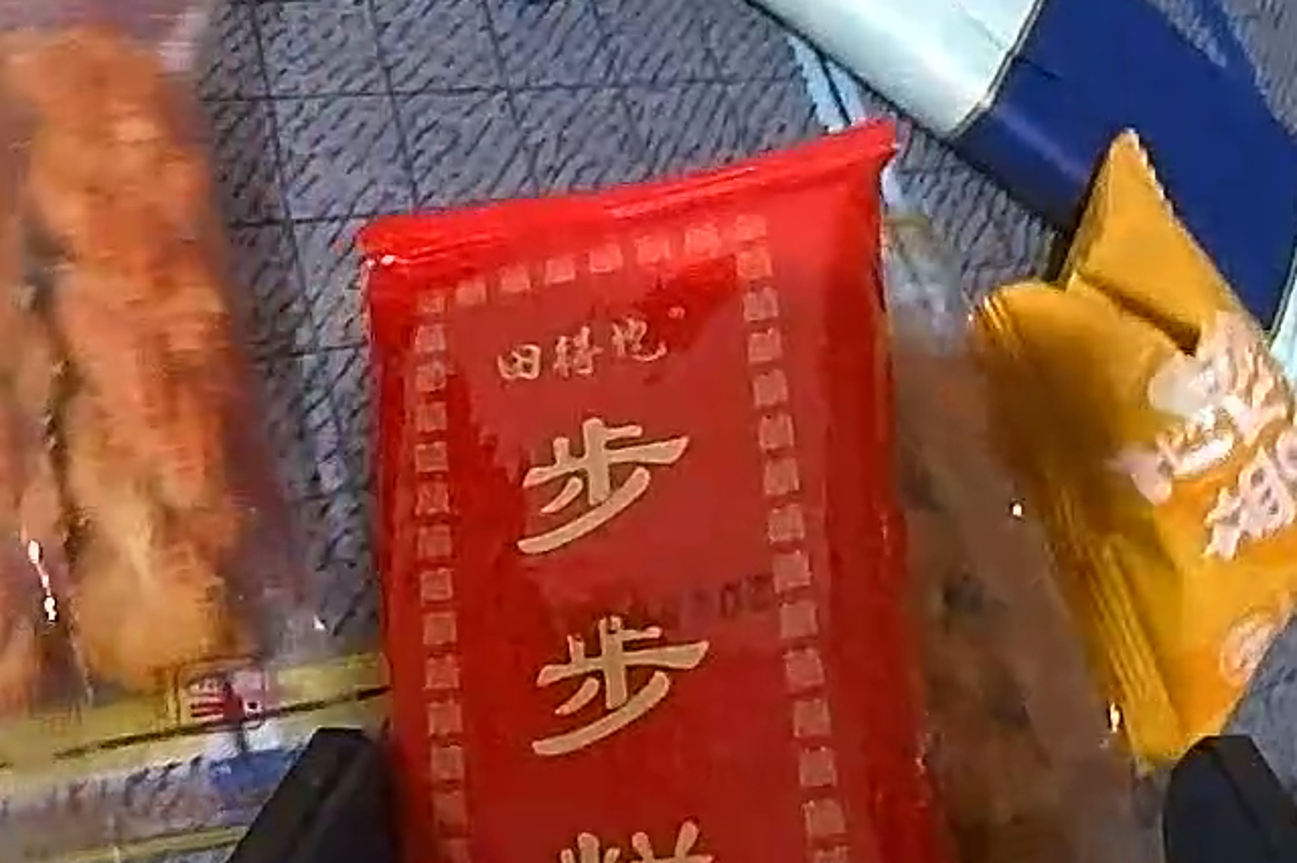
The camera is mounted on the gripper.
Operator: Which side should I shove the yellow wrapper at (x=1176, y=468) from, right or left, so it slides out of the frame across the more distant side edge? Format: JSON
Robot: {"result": "right"}
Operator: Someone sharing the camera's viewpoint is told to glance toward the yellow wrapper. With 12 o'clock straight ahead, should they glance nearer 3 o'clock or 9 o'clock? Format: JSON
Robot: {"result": "3 o'clock"}
